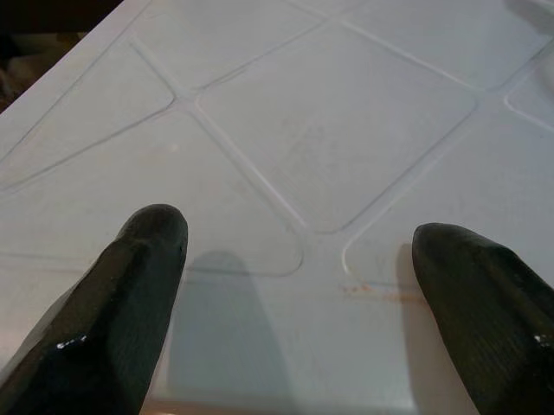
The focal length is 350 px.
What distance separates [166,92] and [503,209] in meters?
0.153

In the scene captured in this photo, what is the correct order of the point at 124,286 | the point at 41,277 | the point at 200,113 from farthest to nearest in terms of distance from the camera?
the point at 200,113
the point at 41,277
the point at 124,286

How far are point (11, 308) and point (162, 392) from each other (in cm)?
5.2

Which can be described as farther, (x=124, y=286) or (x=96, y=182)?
(x=96, y=182)

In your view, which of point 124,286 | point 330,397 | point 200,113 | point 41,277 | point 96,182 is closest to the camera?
point 124,286

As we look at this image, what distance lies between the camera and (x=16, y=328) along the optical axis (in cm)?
9.5

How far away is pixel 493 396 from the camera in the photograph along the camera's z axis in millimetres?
65

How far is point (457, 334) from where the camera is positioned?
76 mm

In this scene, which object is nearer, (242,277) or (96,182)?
(242,277)

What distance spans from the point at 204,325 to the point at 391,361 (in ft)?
0.164

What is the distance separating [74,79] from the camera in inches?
7.39

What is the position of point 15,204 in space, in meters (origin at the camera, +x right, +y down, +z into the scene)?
(-0.099, 0.000, 0.129)

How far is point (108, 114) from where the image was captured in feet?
0.535

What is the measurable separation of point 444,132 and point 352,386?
105 mm

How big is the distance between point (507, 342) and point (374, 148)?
9.1cm

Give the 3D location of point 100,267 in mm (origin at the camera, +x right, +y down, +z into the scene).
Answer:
(-35, 12, 67)

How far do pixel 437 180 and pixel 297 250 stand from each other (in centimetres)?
6.0

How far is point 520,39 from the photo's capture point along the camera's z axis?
0.606 ft

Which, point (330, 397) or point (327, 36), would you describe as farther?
point (327, 36)

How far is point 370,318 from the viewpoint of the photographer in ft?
0.319

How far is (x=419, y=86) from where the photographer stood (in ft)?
0.537

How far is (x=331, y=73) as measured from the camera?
175mm

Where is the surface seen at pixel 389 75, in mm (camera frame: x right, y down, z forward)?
(51, -62, 171)
